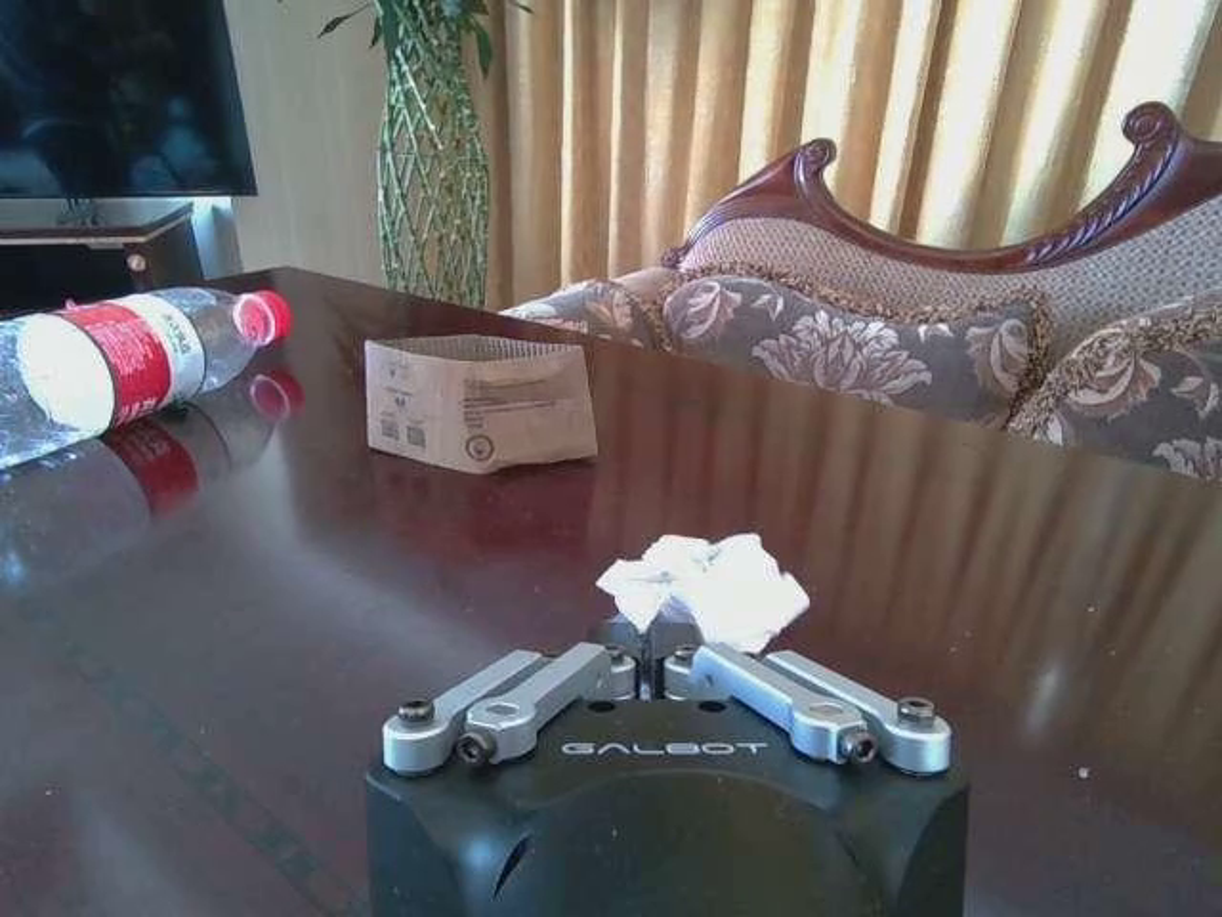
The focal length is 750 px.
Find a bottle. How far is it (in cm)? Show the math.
Location: (96, 367)
Endpoints: (116, 301), (152, 410)
Apparent size = √((152 - 116)² + (410 - 301)²) = 115 px
Real size ≈ 5.8 cm
Depth = focal length × real size / apparent size = 750 × 5.8 / 115 = 37.8 cm
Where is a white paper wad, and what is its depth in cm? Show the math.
Location: (464, 402)
Endpoints: (367, 405), (590, 405)
Apparent size = 590 - 367 = 223 px
Real size ≈ 10.7 cm
Depth = focal length × real size / apparent size = 750 × 10.7 / 223 = 36.0 cm
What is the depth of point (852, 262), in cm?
149.0
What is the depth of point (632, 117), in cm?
228.5
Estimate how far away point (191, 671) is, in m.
0.230
